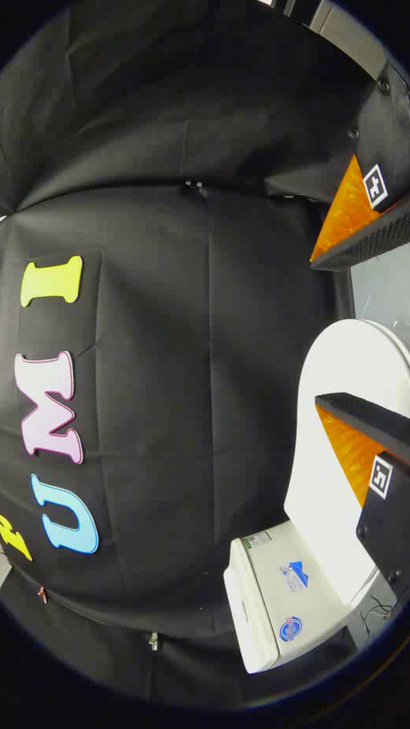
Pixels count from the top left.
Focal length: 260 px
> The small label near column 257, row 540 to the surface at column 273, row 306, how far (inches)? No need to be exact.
26 inches
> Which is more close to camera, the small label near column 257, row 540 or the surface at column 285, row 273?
the small label near column 257, row 540
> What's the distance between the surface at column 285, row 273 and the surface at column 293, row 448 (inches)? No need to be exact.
22 inches
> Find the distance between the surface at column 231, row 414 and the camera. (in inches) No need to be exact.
29 inches
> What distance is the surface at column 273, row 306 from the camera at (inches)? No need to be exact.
30 inches
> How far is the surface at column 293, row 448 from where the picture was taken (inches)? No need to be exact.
29 inches
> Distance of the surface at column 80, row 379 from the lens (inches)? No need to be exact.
28 inches
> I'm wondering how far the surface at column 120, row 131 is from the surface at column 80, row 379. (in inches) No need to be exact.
31 inches
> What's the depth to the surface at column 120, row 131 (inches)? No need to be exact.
19 inches
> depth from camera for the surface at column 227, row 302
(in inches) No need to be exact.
29 inches
